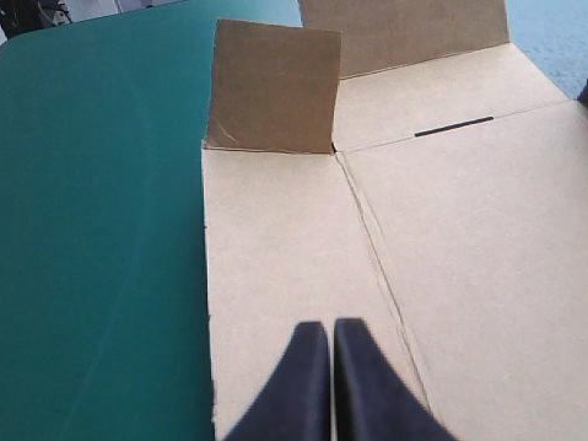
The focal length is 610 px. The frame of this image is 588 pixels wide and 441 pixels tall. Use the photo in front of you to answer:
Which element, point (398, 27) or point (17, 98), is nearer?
point (398, 27)

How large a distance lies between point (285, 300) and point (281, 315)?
0.037 feet

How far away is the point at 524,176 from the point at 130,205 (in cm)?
27.7

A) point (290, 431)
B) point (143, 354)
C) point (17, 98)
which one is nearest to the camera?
point (290, 431)

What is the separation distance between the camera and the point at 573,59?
0.49m

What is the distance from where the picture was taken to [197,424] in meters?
0.31

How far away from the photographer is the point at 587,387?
0.28 m

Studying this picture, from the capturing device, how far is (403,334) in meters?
0.32

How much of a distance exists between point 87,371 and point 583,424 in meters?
0.26

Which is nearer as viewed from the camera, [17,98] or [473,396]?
[473,396]

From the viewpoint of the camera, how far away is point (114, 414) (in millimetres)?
322

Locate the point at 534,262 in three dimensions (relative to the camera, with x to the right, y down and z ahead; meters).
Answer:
(0.137, 0.024, 0.341)

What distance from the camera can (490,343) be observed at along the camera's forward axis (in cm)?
30.9

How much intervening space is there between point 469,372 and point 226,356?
0.12 m

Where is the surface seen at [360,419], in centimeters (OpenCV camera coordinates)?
(0.9, 2.6, 8.1)

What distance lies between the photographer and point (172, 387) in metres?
0.33

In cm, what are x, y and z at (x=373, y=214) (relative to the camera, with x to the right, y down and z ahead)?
(5.2, -0.4, 39.5)

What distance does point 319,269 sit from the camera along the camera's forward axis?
1.165ft

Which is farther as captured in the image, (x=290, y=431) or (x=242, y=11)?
(x=242, y=11)

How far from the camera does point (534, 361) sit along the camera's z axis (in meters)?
0.30

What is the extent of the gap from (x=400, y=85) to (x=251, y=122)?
0.492 ft

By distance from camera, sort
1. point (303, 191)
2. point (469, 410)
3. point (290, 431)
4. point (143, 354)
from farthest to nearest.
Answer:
point (303, 191), point (143, 354), point (469, 410), point (290, 431)

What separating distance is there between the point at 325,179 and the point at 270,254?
0.291 feet
